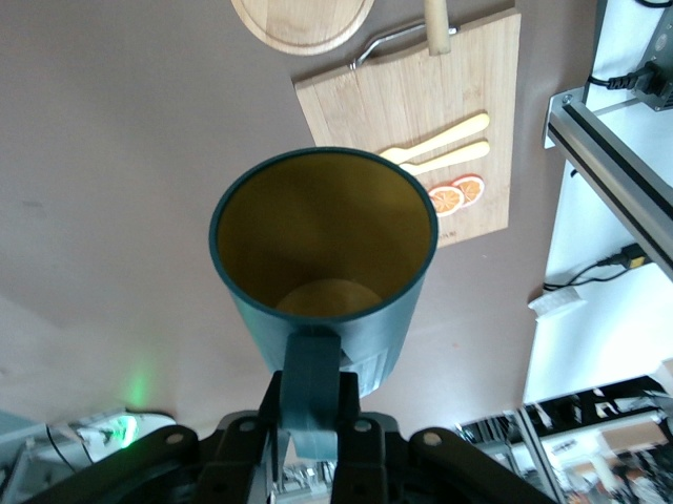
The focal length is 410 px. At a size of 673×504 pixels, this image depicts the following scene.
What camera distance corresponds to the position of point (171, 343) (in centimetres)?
78.4

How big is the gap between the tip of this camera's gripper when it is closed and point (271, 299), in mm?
64

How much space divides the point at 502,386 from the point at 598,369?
12.37 inches

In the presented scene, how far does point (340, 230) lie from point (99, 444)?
3.768 ft

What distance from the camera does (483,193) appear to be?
23.07 inches

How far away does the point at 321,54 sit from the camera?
0.419 meters

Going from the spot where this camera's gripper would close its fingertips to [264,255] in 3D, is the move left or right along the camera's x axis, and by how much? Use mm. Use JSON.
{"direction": "left", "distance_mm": 25}

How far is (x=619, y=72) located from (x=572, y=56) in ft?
0.285

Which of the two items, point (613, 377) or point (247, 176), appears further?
point (613, 377)

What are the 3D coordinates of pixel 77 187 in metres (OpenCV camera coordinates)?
(-0.320, -0.084, 0.492)

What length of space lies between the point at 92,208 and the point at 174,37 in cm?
25.5

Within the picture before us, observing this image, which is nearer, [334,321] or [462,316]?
[334,321]

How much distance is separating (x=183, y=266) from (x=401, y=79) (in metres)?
0.414

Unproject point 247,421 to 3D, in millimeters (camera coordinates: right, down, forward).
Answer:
(-27, 49, 120)

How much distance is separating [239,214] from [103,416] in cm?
105.2

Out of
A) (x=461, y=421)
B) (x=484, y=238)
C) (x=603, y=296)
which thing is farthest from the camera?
(x=461, y=421)

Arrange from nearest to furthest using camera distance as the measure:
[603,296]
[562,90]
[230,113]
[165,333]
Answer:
[230,113]
[562,90]
[165,333]
[603,296]

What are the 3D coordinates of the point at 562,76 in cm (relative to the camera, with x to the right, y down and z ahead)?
(26.3, -21.4, 47.9)

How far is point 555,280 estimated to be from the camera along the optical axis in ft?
2.701

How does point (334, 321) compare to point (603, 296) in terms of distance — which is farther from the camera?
point (603, 296)

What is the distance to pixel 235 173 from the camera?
20.28 inches

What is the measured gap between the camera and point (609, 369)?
127.4cm

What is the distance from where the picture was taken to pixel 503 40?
420mm

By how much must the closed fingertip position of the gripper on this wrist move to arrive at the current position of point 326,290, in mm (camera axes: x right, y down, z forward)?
(3, -44, 56)

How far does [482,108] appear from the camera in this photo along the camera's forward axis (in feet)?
1.570

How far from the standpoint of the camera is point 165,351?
31.46 inches

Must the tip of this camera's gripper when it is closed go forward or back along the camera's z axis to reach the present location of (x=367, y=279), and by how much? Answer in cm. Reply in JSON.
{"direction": "forward", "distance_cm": 4.7}
